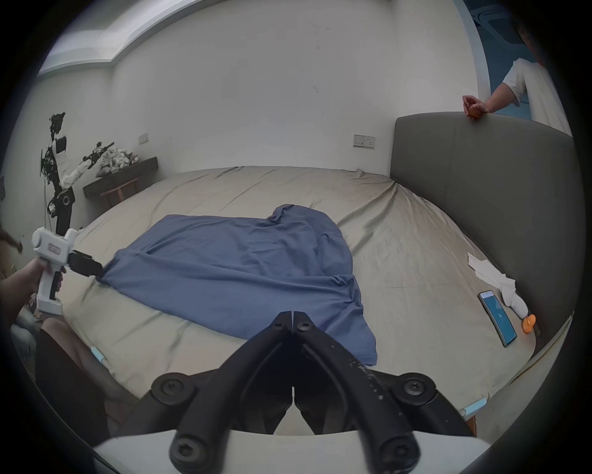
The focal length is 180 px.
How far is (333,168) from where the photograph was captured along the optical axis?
52.47 inches

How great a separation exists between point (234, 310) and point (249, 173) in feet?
3.473

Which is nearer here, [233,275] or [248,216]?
[233,275]

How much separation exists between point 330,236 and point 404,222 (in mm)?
336

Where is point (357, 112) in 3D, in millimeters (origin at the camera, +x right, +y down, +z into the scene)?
(465, -954, 1061)

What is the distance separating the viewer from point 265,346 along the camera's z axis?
71mm

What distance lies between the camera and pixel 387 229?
0.511m

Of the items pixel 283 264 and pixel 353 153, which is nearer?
pixel 283 264

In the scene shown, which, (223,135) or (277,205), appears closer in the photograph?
(277,205)

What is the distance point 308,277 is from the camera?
319 mm

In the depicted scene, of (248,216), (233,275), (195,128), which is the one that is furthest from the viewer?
(195,128)

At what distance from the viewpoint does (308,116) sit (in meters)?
1.122

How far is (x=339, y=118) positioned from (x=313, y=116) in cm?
19.8

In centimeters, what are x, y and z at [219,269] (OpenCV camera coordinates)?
(-16.4, 6.8, 34.6)

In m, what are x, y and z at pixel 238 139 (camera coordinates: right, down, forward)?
(-0.477, -0.811, 1.248)

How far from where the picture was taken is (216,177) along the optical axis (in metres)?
1.081

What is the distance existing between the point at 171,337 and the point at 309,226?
0.410 meters

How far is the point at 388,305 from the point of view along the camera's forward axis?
0.916 ft

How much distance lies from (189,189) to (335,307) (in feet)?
3.381

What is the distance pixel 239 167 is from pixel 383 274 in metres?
1.395

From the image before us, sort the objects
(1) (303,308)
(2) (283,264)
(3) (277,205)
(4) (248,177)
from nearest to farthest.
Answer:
(1) (303,308) < (2) (283,264) < (3) (277,205) < (4) (248,177)

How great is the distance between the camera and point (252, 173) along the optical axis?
1140mm

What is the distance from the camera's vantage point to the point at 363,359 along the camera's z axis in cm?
19.2
